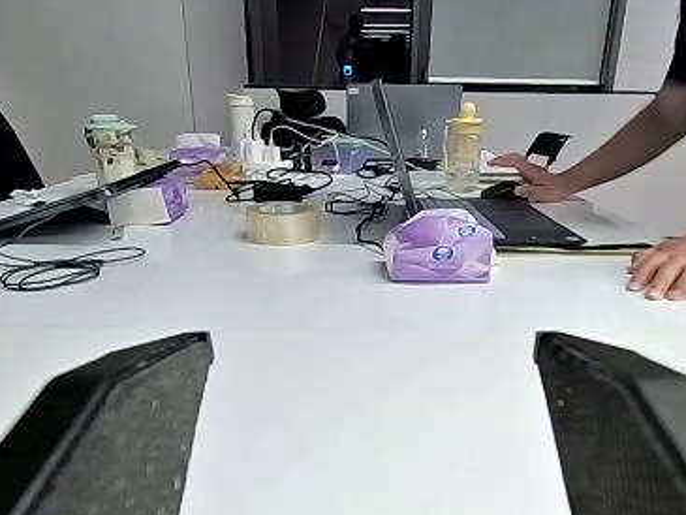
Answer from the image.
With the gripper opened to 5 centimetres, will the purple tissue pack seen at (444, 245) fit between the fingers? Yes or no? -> no
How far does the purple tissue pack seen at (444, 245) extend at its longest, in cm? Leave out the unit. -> 12.7
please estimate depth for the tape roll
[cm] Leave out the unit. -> 80.3
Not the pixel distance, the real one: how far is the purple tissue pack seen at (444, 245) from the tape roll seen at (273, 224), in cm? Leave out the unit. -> 27.9
